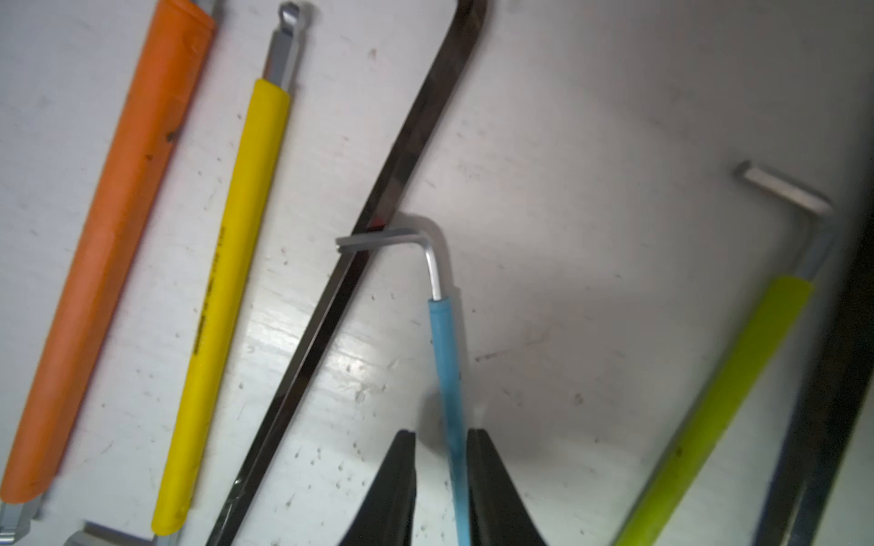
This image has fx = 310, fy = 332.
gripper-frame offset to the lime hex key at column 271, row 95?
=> 4.4 centimeters to the left; 9.0 centimeters up; 2.9 centimeters forward
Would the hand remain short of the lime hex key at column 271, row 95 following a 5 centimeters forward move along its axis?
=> no
